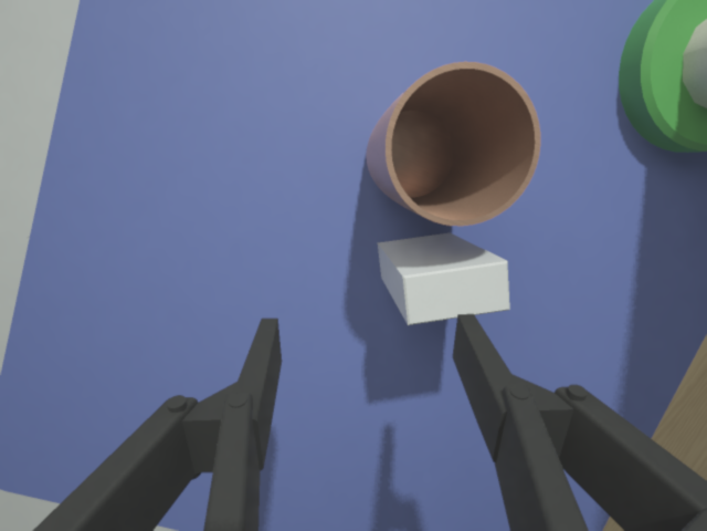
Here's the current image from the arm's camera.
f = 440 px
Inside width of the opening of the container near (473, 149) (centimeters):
5.1 cm
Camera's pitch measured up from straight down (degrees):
13 deg
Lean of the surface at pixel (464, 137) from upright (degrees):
3 deg
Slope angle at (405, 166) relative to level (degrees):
0 deg
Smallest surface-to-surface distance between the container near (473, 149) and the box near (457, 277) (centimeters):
1.8 cm
